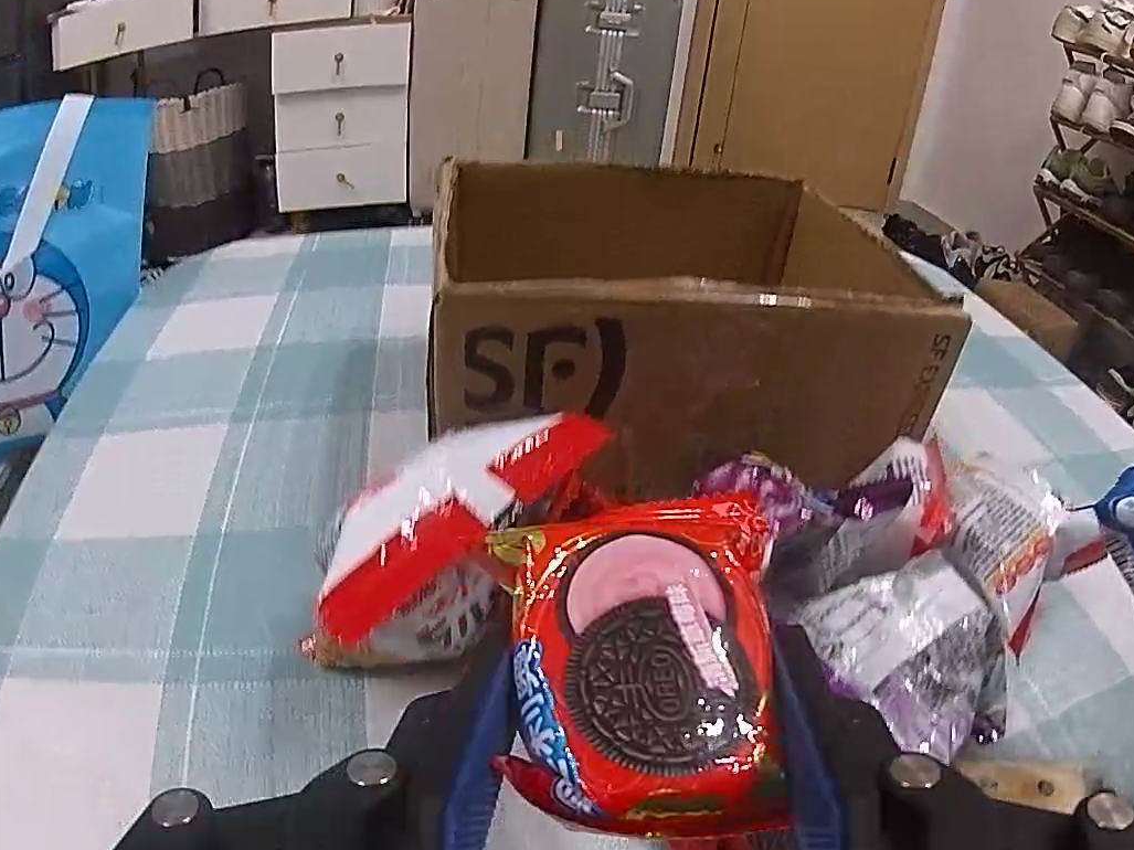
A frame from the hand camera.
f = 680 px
**Question:** Check whether the red Oreo packet at (642, 622) measures more than 1in from side to side. Answer yes or no.
**Answer:** Yes

**Question:** Along the viewing direction, how far away is the red Oreo packet at (642, 622)?
**Answer:** About 4.3in from the camera.

**Question:** What's the depth to the SF cardboard box at (716, 312)?
**Answer:** Approximately 8.4in.

